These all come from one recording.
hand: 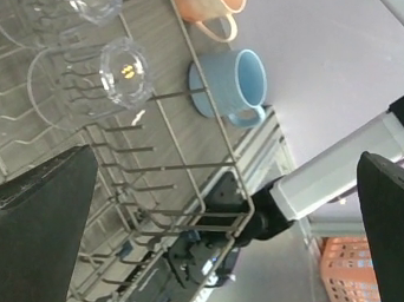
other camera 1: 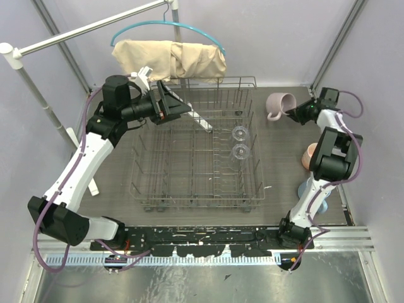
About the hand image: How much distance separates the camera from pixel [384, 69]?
approximately 77.4 centimeters
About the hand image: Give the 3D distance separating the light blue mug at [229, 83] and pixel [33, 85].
approximately 28.4 centimeters
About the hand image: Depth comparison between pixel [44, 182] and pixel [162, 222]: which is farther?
pixel [162, 222]
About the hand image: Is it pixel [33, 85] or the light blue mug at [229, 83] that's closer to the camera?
pixel [33, 85]
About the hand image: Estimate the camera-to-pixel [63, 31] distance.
approximately 41.8 centimeters
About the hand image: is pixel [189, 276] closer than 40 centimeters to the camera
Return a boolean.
false
